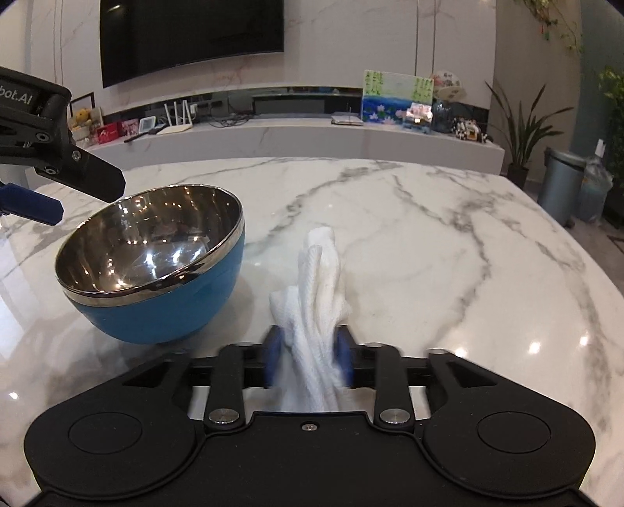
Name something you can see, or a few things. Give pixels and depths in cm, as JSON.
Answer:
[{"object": "white cloth", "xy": [318, 289], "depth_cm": 15.2}, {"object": "counter", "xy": [428, 241], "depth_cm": 27.4}, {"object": "bowl", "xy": [155, 268], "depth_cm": 18.4}]

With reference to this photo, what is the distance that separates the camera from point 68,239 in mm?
144

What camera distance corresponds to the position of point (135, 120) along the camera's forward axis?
4.931 feet

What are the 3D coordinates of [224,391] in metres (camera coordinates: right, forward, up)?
(-0.021, 0.065, -0.032)

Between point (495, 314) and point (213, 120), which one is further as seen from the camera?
point (213, 120)

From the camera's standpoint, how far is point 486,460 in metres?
0.04

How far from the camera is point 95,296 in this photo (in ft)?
0.35

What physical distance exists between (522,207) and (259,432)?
0.48 metres

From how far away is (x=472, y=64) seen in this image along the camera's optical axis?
1.17m

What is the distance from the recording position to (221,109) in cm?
147.5

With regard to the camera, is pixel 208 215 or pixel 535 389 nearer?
pixel 535 389

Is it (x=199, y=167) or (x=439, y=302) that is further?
(x=199, y=167)

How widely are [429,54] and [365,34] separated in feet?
1.19

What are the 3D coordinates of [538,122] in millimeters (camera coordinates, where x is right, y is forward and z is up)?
(1223, 1079, 760)

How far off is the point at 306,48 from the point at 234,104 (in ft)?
1.72

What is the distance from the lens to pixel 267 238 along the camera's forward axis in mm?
278

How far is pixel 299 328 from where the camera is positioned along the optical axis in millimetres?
133

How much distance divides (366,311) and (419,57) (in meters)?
1.62
